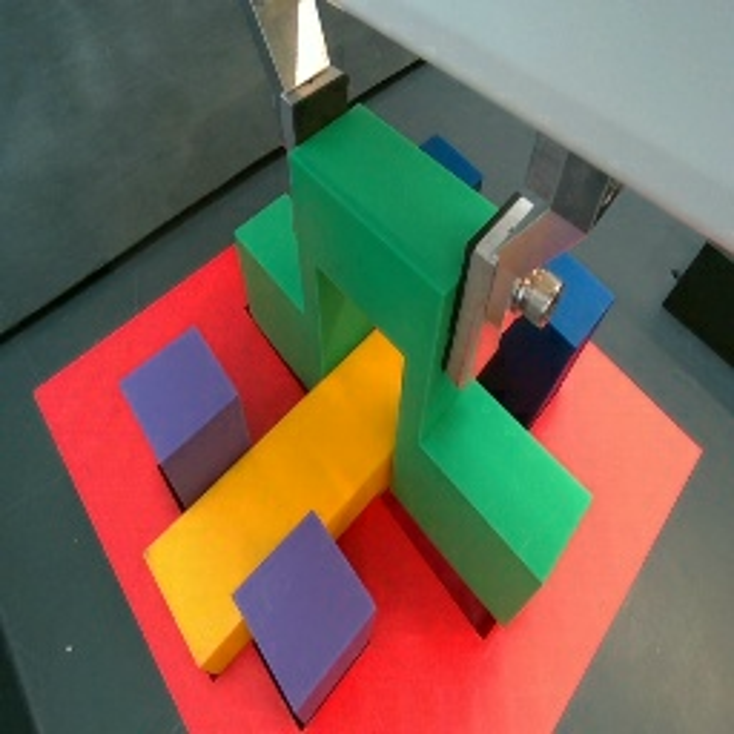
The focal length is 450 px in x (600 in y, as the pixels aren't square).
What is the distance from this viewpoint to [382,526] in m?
0.195

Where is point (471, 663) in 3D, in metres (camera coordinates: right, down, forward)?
(0.044, 0.086, 0.174)

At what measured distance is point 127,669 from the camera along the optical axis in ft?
0.701

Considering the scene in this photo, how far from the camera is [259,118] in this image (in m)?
0.353

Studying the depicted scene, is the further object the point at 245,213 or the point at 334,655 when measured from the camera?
the point at 245,213

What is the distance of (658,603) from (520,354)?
0.142m

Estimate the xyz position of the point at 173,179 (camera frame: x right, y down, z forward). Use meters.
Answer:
(-0.134, -0.104, 0.324)

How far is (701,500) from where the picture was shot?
26.5 centimetres

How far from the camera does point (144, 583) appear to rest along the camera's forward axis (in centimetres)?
17.9

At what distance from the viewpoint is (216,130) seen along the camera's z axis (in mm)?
336

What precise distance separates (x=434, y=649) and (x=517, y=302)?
118 millimetres

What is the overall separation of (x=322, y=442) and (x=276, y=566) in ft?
0.172

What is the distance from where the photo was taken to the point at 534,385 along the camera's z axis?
19.4cm

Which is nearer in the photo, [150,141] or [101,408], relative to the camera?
[101,408]

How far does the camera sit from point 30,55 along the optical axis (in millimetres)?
272

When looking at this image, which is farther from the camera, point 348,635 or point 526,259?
point 348,635

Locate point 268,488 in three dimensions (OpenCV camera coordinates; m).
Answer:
(-0.034, 0.034, 0.169)

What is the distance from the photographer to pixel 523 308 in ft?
0.338

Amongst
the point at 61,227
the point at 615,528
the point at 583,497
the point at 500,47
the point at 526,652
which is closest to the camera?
the point at 500,47

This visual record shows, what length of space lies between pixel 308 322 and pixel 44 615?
0.177m

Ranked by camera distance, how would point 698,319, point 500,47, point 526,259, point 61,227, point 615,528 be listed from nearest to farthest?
point 500,47, point 526,259, point 615,528, point 61,227, point 698,319

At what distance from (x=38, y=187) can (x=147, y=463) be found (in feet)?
0.588

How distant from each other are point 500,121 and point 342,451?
0.330 m
